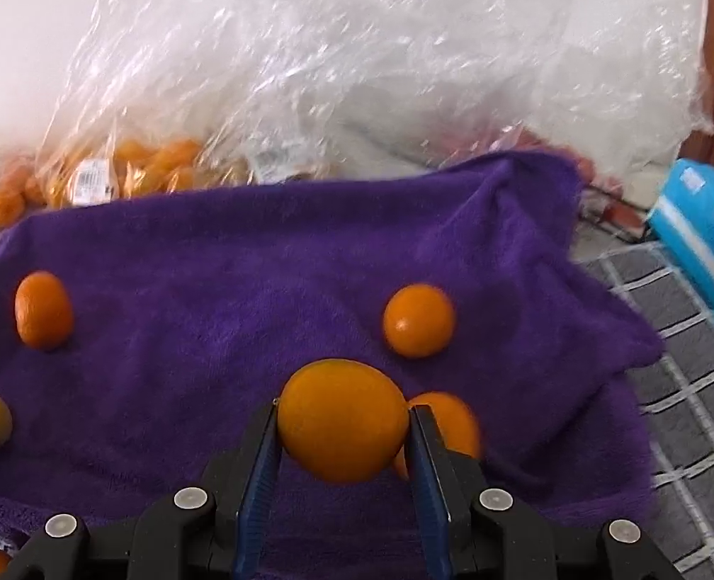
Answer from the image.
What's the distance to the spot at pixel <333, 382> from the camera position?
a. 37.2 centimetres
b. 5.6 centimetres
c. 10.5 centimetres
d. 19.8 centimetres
c.
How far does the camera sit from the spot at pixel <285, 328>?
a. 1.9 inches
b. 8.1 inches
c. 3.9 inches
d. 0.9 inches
b.
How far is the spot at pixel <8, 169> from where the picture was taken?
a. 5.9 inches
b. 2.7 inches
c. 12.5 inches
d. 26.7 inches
c.
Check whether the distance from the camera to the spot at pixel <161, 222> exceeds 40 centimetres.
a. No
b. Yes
a.
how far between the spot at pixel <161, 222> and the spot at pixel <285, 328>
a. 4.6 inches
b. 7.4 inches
a.
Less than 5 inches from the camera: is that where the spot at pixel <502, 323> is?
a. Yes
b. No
b.
